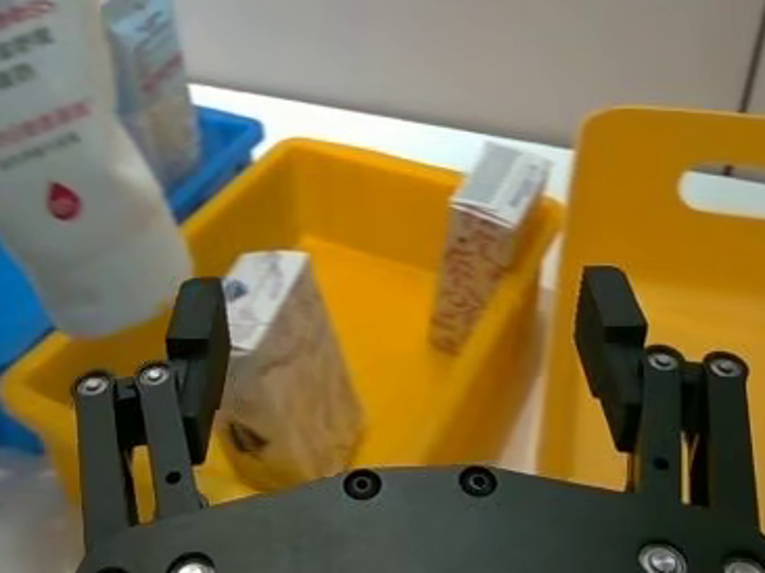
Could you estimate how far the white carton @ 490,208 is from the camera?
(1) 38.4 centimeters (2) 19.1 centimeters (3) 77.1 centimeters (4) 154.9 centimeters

(1)

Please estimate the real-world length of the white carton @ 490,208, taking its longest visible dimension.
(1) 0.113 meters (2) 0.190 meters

(1)

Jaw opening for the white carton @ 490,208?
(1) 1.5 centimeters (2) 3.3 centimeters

(2)

